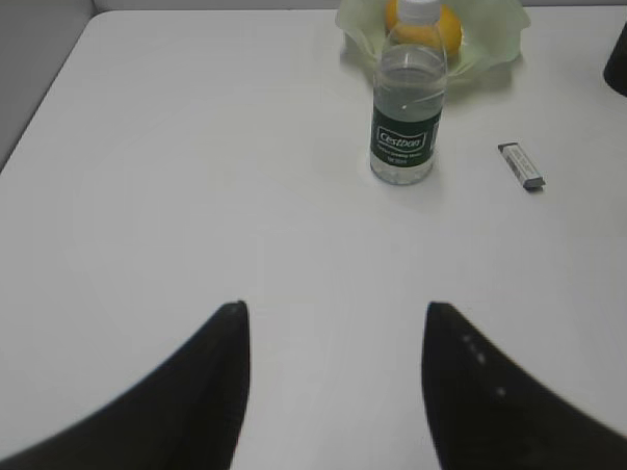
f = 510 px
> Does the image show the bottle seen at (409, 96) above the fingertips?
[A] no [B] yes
[B]
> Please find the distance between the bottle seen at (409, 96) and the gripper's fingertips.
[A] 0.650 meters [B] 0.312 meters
[B]
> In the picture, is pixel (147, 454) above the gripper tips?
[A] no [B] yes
[A]
